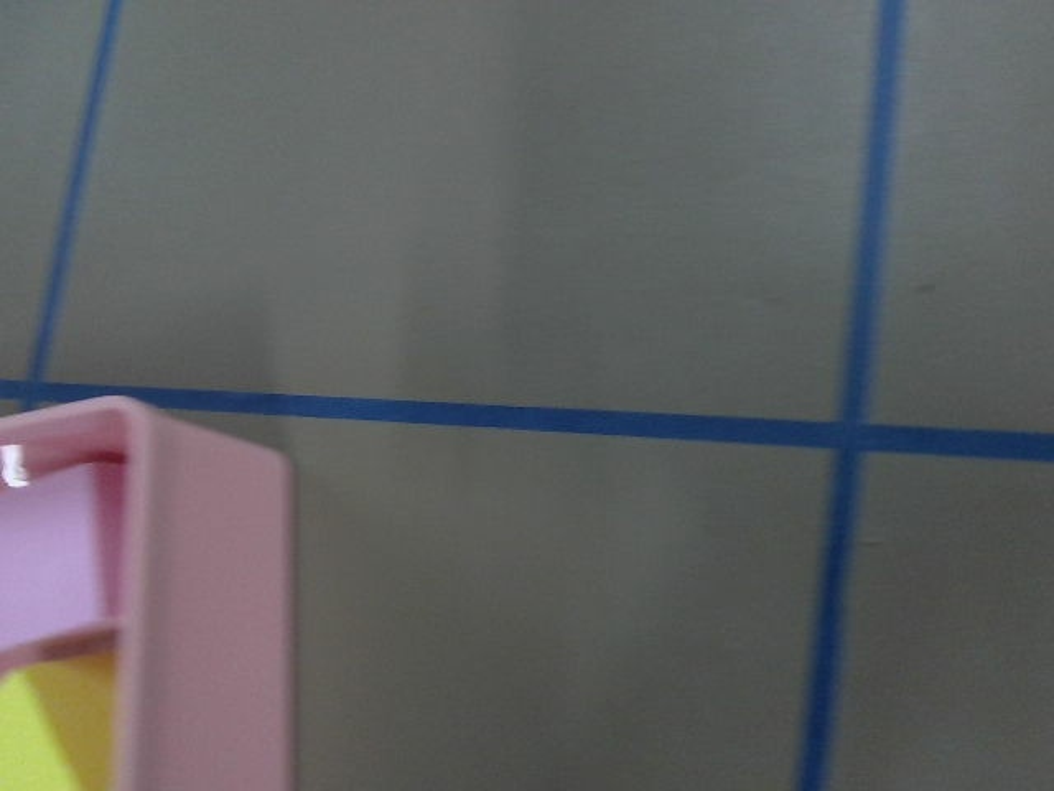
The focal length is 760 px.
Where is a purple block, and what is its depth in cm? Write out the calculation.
Location: (60, 523)
Opposite edges: (61, 470), (61, 631)
Span in pixels = 631 - 470 = 161 px
True span ≈ 6.4 cm
Depth = focal length * true span / span in pixels = 760 * 6.4 / 161 = 30.2 cm
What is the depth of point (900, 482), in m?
0.282
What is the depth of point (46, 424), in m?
0.260
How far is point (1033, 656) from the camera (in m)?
0.263
